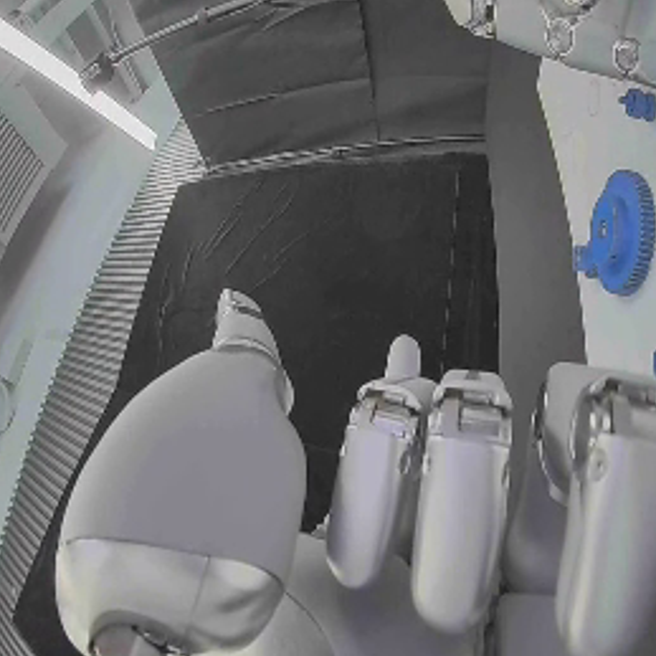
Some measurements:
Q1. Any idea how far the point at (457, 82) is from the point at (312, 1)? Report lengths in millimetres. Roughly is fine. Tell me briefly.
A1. ~508mm

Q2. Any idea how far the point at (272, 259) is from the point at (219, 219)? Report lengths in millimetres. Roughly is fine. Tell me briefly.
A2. ~330mm

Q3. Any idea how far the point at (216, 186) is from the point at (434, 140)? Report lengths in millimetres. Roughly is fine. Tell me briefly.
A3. ~863mm

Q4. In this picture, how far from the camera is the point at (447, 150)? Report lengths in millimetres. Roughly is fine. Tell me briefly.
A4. The camera is 1060mm from the point at (447, 150).

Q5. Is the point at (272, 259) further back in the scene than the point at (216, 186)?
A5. no

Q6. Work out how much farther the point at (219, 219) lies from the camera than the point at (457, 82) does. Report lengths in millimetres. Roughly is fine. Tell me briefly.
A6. by 259mm

